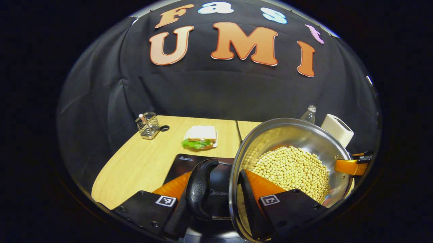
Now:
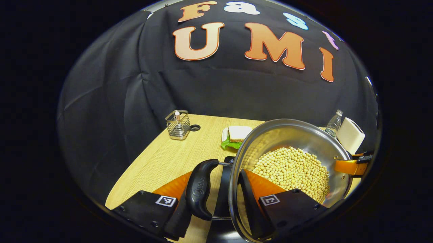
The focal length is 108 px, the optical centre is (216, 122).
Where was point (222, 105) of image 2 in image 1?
[193, 106]
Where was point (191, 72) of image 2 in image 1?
[164, 75]
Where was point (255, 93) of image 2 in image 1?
[224, 93]
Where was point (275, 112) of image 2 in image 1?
[247, 112]
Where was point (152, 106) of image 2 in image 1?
[132, 109]
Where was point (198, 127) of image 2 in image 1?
[167, 127]
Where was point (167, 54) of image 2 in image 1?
[144, 59]
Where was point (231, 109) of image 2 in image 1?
[202, 110]
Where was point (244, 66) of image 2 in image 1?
[212, 67]
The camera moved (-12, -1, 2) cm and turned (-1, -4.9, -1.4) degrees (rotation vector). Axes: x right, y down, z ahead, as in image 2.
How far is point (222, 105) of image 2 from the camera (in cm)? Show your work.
Match in image 1: (193, 106)
Lens distortion: small
Corrected for the turn = (193, 106) rotated by (1, 4.9, 1.4) degrees = (203, 104)
Disparity in x = 203 − 222 = -19 px
Pixels from centre = 203 − 216 = -13 px
Depth = (focal length × move right − pixels from centre × move ahead) / disparity = (108 × (-12) − (-13) × 2) / (-19) = (-1296 − (-26)) / (-19) = -1270 / (-19) = 66.8 cm
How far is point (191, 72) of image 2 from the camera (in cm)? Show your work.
Match in image 1: (164, 75)
Lens distortion: too large to triangulate
Depth by eye ≈ 55.3 cm
